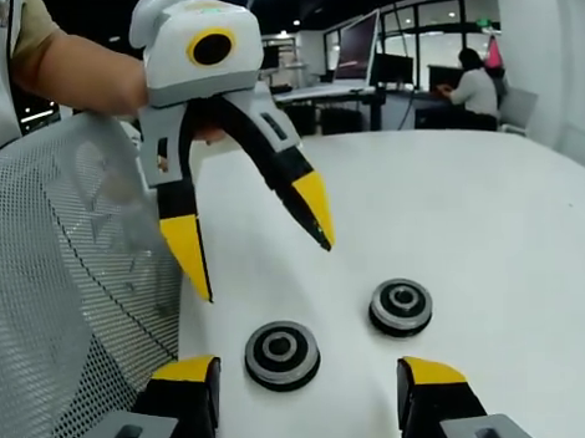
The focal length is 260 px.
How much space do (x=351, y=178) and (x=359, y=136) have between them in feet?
0.907

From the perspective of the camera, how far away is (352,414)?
0.364 feet

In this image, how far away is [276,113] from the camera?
0.571ft

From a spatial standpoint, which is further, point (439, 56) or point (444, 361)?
point (439, 56)

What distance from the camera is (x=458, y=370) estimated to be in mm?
120

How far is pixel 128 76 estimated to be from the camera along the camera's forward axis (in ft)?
0.572

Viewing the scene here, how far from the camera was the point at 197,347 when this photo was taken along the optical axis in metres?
0.158

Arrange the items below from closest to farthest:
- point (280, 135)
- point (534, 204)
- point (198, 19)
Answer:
point (198, 19) → point (280, 135) → point (534, 204)

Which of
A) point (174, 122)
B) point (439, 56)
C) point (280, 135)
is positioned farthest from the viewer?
point (439, 56)

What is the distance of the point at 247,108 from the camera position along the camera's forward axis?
16.7 centimetres

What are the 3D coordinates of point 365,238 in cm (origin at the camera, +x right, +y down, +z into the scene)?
(7.1, 1.9, 25.1)

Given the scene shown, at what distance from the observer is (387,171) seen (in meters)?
0.402

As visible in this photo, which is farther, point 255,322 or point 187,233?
point 255,322

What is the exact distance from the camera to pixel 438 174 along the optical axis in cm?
37.9

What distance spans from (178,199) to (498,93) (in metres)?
2.503

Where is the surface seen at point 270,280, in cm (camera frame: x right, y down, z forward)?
(-1.8, 5.1, 21.2)

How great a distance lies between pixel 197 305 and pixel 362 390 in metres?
0.138

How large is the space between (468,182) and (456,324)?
0.293 m

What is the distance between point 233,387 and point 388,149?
50.1 centimetres

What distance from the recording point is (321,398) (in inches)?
4.81

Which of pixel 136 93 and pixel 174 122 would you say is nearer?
pixel 174 122

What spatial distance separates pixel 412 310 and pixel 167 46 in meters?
0.217

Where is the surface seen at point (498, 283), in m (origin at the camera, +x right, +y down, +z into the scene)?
(0.178, 0.054, 0.172)
